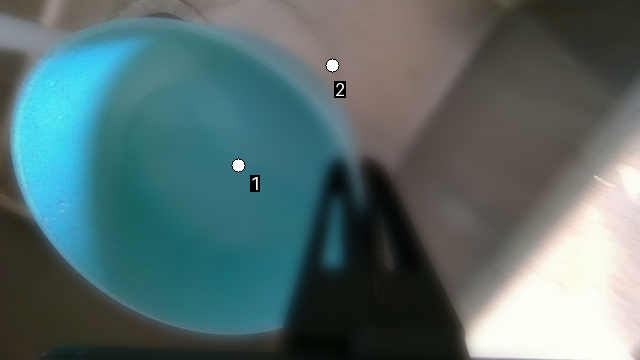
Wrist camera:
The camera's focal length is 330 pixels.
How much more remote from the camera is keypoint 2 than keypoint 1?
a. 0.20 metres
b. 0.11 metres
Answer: a. 0.20 metres
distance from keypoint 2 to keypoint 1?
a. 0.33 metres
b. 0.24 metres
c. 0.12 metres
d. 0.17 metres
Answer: b. 0.24 metres
